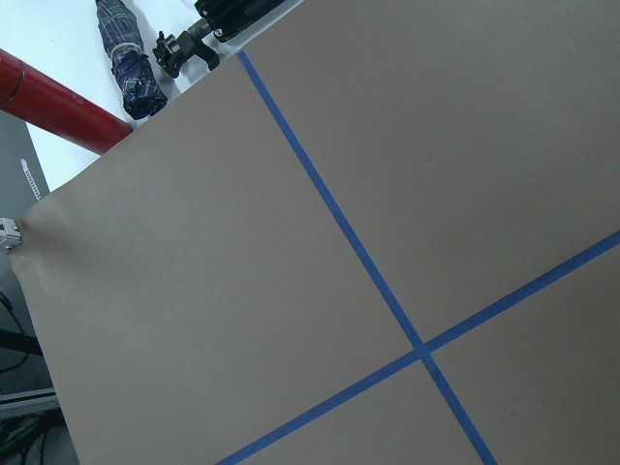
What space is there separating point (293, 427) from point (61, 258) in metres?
0.362

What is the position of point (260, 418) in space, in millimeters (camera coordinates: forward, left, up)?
(455, 51, -185)

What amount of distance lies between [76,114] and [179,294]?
0.945 feet

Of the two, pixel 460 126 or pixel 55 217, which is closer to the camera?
pixel 460 126

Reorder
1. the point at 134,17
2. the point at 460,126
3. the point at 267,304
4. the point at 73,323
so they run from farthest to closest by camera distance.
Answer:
the point at 134,17, the point at 73,323, the point at 267,304, the point at 460,126

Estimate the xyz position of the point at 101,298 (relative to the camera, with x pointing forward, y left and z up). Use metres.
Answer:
(0.540, 0.251, -0.076)

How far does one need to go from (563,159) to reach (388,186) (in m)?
0.159

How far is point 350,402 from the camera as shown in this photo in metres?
0.430

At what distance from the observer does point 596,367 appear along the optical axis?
0.373m

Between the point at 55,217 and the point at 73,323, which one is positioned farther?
the point at 55,217

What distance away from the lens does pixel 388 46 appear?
0.483 meters

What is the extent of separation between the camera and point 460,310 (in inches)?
16.30

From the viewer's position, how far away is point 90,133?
622 millimetres

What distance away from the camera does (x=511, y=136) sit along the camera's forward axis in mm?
427

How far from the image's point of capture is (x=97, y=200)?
1.866ft

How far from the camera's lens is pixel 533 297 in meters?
0.397

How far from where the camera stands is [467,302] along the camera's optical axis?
16.27 inches

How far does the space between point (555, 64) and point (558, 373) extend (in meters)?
0.284

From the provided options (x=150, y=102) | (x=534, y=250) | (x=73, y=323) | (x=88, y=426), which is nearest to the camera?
(x=534, y=250)

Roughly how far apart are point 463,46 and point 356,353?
12.82 inches

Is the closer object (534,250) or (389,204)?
(534,250)

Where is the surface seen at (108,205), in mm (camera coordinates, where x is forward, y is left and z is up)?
(562, 253, 37)

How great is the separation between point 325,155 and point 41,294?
401 millimetres
